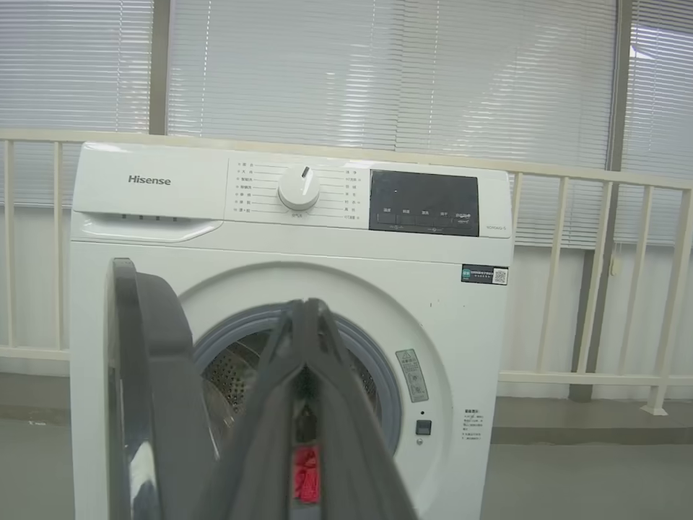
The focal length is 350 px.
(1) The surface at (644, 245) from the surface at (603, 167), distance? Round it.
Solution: 0.4 m
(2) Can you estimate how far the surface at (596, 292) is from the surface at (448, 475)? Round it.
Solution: 1.4 m
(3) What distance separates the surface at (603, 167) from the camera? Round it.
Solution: 1.5 m
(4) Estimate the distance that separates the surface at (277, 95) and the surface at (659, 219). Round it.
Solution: 1.6 m
